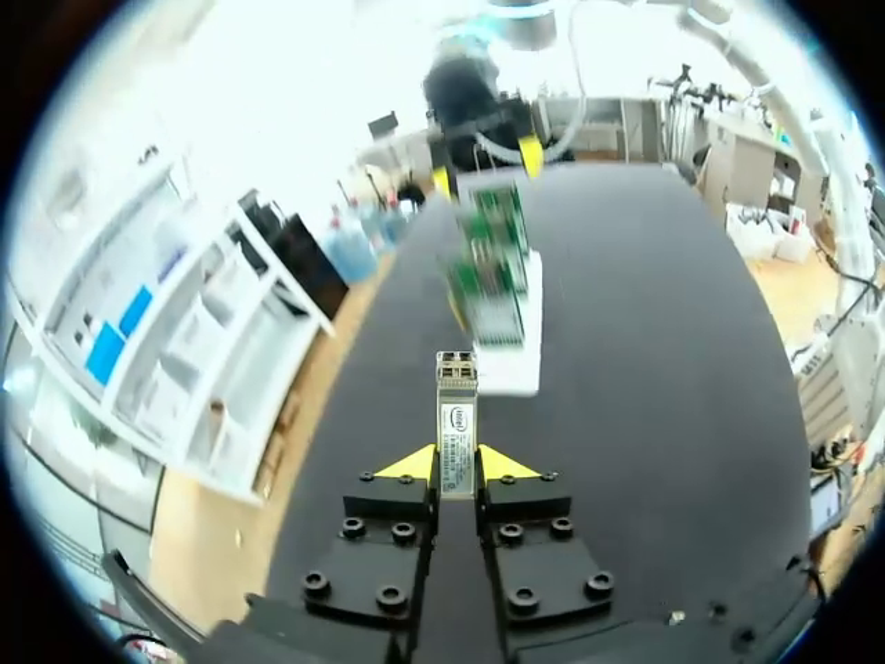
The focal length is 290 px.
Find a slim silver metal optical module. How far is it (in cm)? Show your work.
Position in the image: (457, 365)
Endpoints: (437, 425), (476, 425)
Apparent size = 476 - 437 = 39 px
Physical size ≈ 1.4 cm
Depth = focal length · physical size / apparent size = 290 · 1.4 / 39 = 10.4 cm
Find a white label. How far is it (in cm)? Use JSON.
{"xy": [457, 415], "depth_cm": 10.1}
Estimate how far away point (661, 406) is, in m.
0.248
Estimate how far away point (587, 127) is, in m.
1.906
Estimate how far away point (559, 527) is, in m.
0.063
